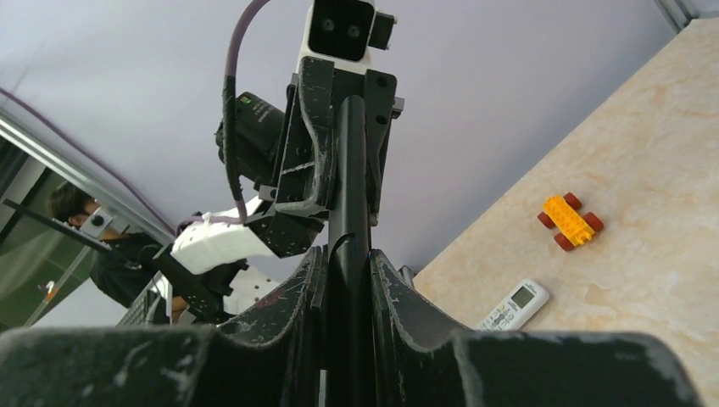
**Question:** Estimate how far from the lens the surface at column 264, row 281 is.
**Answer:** 54.9 centimetres

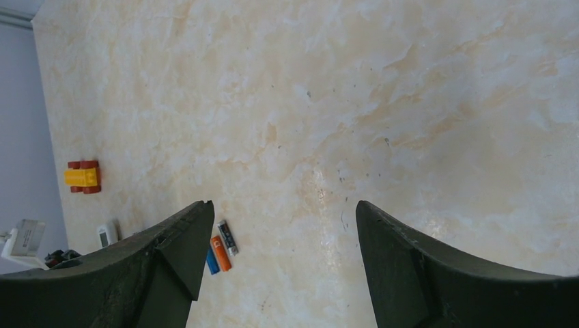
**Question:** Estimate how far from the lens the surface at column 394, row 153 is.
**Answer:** 23.1 centimetres

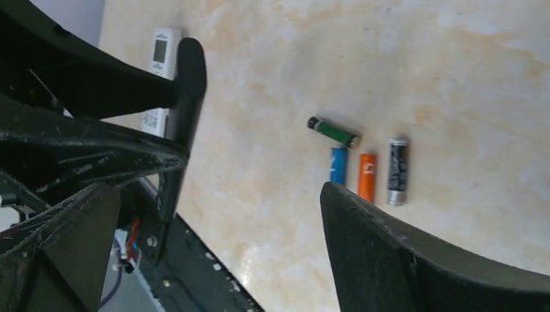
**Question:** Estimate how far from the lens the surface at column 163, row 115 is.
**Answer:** 45.8 centimetres

